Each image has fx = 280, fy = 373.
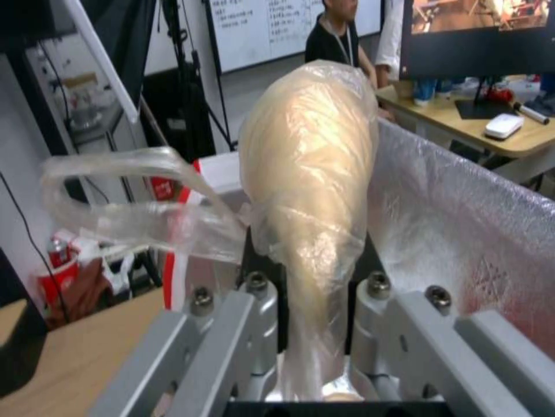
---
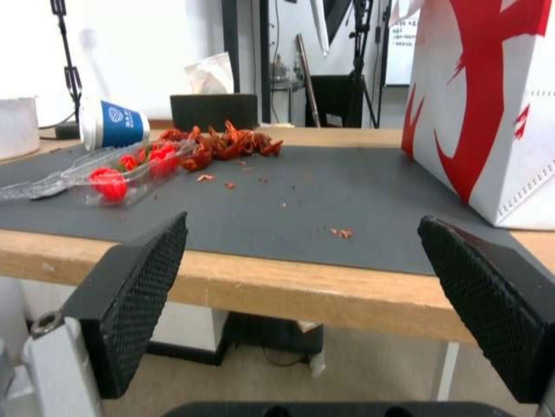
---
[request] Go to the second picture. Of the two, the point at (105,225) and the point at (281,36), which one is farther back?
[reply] The point at (281,36) is further.
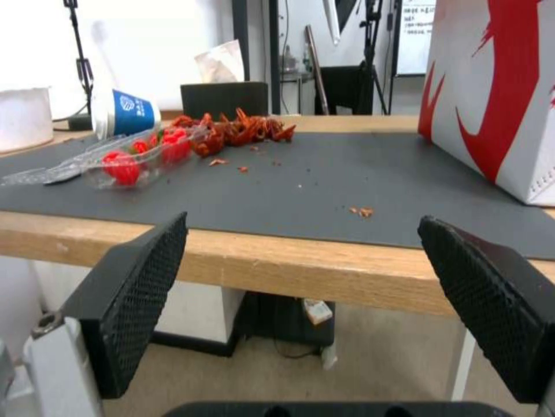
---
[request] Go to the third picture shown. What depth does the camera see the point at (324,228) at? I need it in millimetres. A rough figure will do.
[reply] Around 239 millimeters.
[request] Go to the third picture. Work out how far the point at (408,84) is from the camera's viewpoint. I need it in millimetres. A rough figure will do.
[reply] Roughly 2430 millimeters.
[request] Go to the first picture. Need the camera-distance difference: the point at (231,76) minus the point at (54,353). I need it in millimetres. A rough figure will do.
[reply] By about 1764 millimeters.
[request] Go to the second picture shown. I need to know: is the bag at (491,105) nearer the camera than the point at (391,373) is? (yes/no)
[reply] Yes
